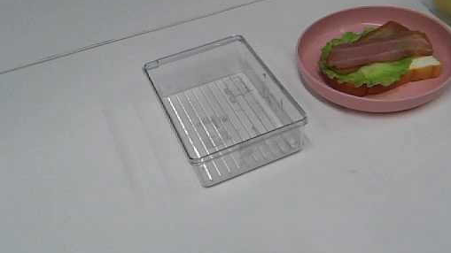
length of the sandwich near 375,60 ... 14.6 centimetres
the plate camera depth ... 54.1 centimetres
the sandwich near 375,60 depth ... 54.6 centimetres
